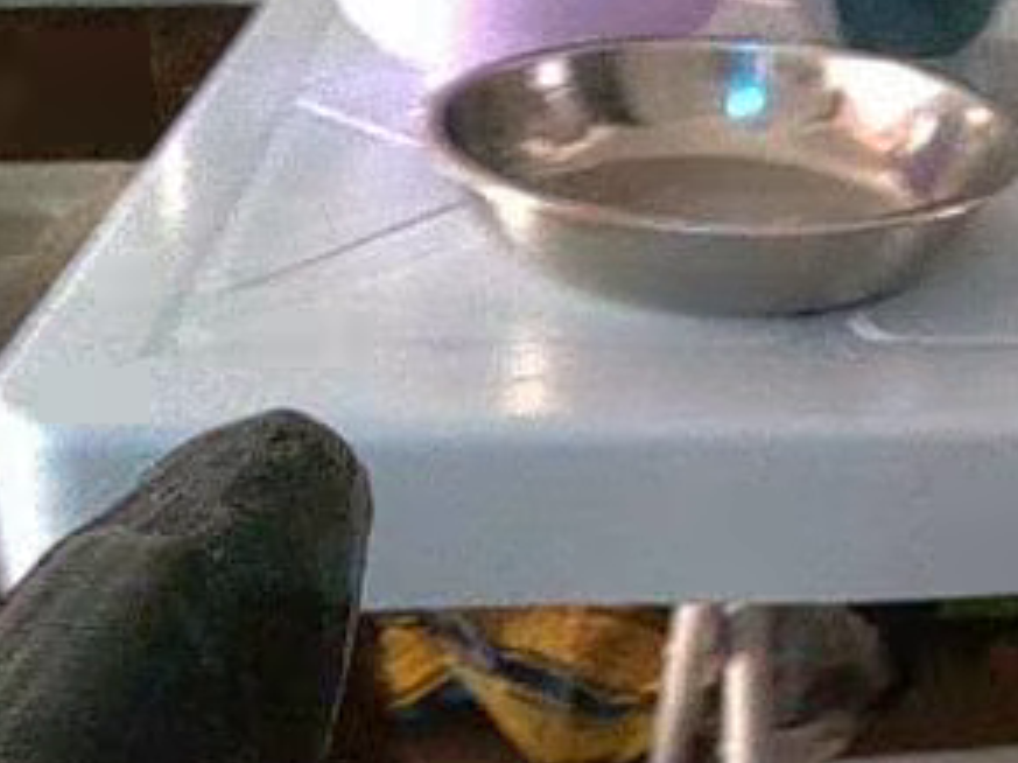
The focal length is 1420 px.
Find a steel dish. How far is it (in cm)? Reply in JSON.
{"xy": [732, 162], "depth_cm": 37.1}
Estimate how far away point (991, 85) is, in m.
0.442
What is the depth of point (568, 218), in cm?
27.5
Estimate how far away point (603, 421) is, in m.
0.252
